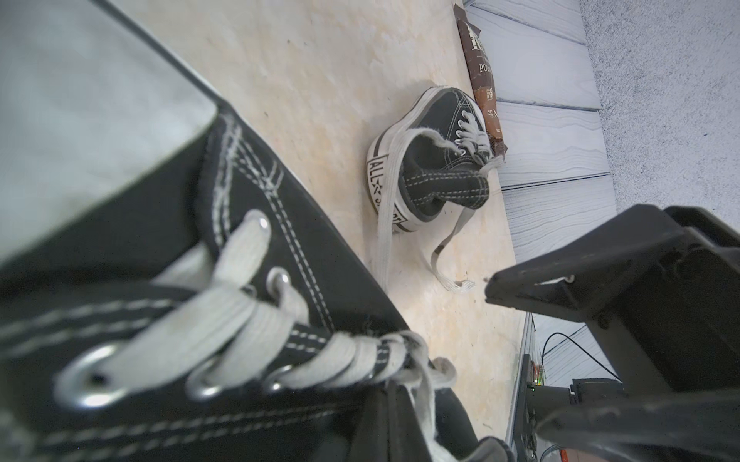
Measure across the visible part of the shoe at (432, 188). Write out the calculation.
Physical size ≈ 6.8 cm
Endpoints: (368, 185), (488, 191)
Apparent size = sqrt((488 - 368)^2 + (191 - 185)^2) = 120 px
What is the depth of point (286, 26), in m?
0.12
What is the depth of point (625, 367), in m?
0.13
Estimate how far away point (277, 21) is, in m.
0.12
